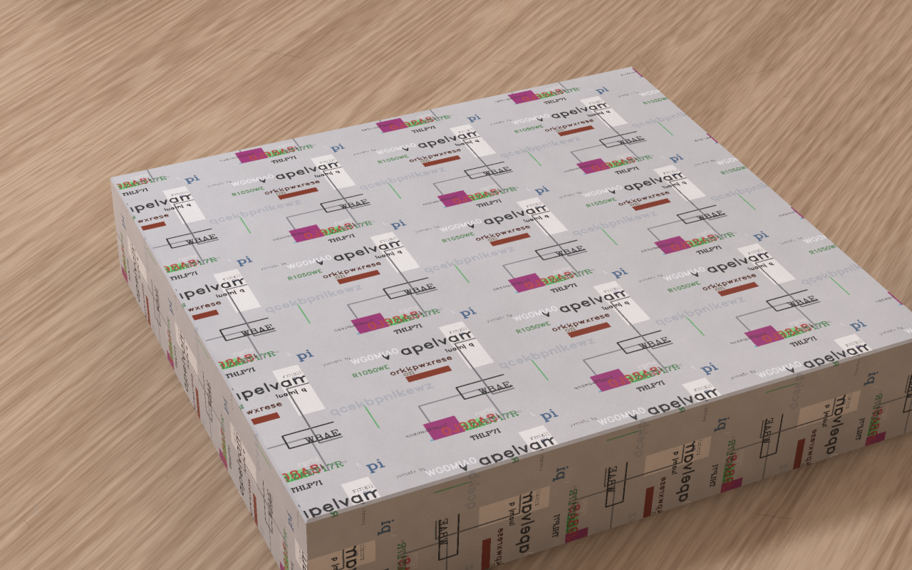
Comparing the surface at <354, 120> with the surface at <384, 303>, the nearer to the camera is the surface at <384, 303>.
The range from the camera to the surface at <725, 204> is 612 millimetres.
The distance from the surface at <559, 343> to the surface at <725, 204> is 106 millimetres.
